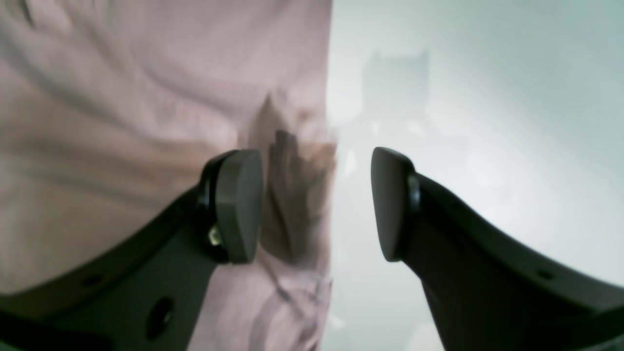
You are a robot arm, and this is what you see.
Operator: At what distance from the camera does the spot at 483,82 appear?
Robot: approx. 0.184 m
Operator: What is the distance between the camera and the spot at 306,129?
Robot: approx. 0.184 m
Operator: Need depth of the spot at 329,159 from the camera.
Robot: approx. 0.184 m
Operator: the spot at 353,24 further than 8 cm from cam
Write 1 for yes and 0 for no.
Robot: 1
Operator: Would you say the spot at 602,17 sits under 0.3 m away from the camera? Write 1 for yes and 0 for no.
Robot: 1
